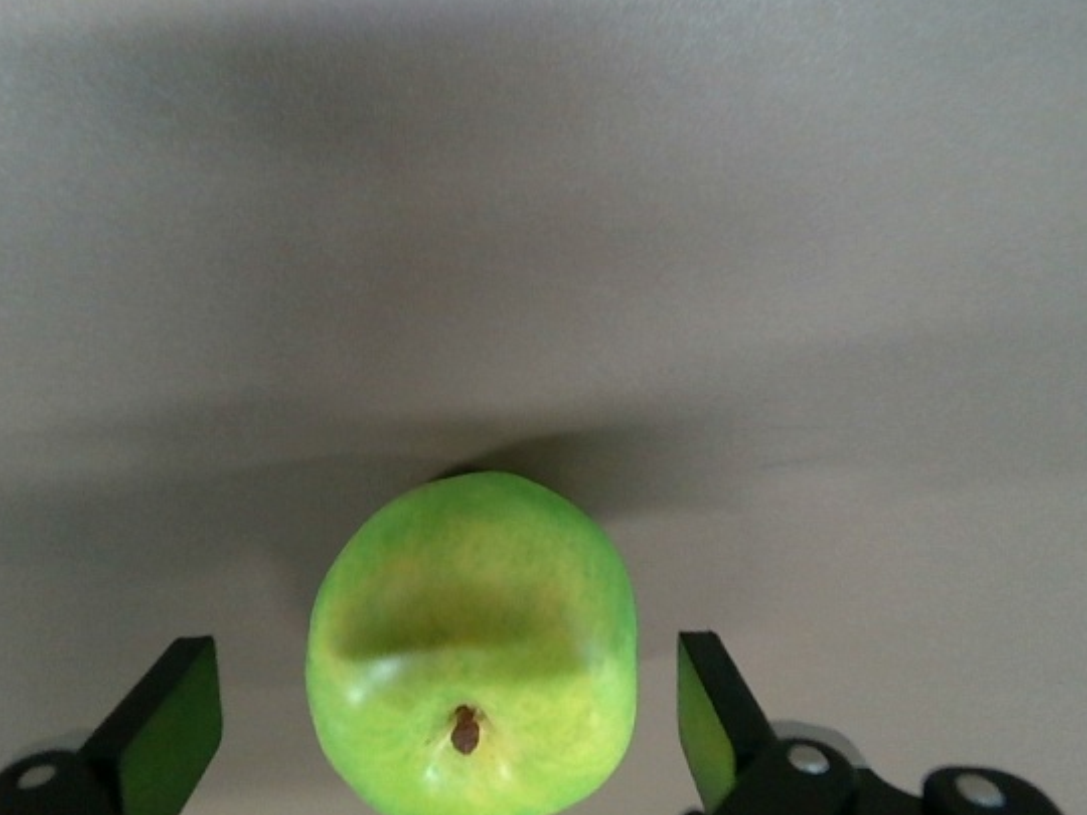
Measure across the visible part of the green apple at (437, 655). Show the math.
True span ≈ 7.4 cm
Edge pixels: (308, 655), (635, 655)
Apparent span = 635 − 308 = 327 px
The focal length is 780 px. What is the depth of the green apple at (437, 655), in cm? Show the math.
Distance = focal length × true span ÷ apparent span = 780 × 7.4 ÷ 327 = 17.7 cm
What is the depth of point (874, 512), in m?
0.218
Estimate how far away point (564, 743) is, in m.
0.166
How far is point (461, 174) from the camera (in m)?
0.182
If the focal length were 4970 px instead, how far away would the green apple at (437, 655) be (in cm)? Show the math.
Distance = focal length × true span ÷ apparent span = 4970 × 7.4 ÷ 327 = 112.5 cm
